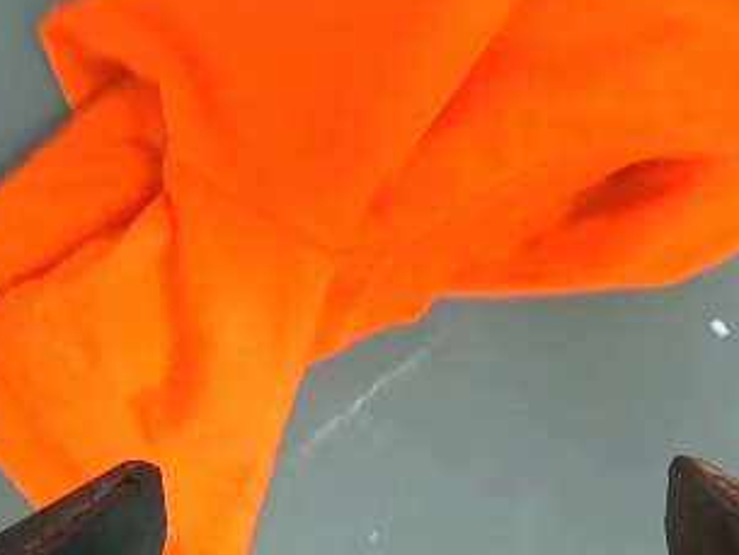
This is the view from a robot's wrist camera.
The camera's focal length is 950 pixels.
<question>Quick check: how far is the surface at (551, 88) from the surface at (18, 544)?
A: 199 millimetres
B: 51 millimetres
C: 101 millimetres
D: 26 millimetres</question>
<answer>A</answer>
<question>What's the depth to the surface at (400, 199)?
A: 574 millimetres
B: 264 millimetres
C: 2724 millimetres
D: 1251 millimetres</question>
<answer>B</answer>
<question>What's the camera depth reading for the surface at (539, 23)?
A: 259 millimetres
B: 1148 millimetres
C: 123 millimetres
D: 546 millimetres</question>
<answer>A</answer>
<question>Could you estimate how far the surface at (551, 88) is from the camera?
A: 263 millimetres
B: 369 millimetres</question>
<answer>A</answer>
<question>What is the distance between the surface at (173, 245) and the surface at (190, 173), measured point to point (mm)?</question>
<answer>20 millimetres.</answer>
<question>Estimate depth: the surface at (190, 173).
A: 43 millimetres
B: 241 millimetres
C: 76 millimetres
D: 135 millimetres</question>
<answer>B</answer>
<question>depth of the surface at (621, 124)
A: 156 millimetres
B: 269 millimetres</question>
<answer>B</answer>
